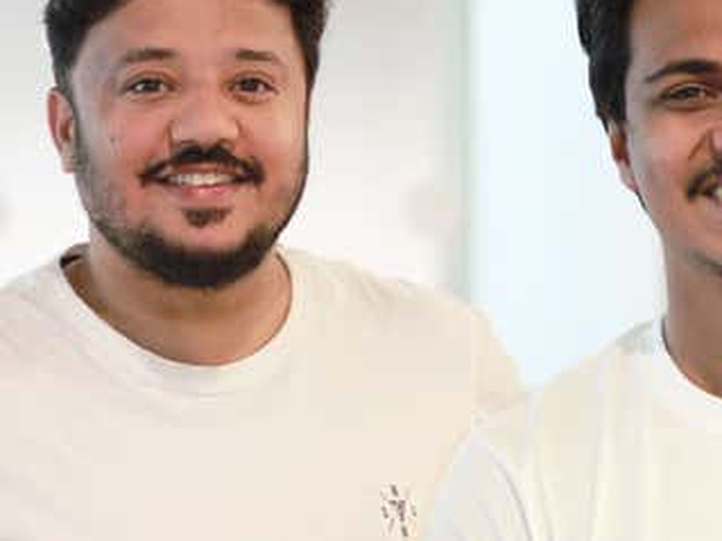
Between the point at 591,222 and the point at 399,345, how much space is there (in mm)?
2395

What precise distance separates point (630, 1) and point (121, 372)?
65 centimetres

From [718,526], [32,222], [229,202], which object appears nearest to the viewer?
[718,526]

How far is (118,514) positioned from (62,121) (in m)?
0.41

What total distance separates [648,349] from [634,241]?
8.70 feet

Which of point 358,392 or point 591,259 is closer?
point 358,392

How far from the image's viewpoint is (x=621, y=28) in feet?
7.10

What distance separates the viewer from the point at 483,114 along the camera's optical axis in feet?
15.5

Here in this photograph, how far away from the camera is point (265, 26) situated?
2504 millimetres

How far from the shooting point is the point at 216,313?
2500mm

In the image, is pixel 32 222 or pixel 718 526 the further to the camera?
pixel 32 222

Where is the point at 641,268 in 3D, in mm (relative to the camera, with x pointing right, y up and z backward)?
(514, 4, -4688)

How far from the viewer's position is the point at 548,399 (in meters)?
2.11

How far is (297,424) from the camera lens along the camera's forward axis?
8.20ft

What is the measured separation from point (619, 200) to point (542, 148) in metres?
0.22

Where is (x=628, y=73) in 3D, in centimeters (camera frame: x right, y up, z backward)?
(22, 16, -212)

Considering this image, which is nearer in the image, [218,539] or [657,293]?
[218,539]

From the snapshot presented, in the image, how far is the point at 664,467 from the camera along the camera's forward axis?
2.04m

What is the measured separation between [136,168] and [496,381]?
0.47m

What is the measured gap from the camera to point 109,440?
2.46 metres

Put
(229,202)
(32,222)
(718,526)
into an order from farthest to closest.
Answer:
(32,222) > (229,202) > (718,526)

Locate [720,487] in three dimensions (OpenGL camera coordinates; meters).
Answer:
(0.28, -0.17, -2.02)

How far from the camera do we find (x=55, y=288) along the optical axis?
2.56m
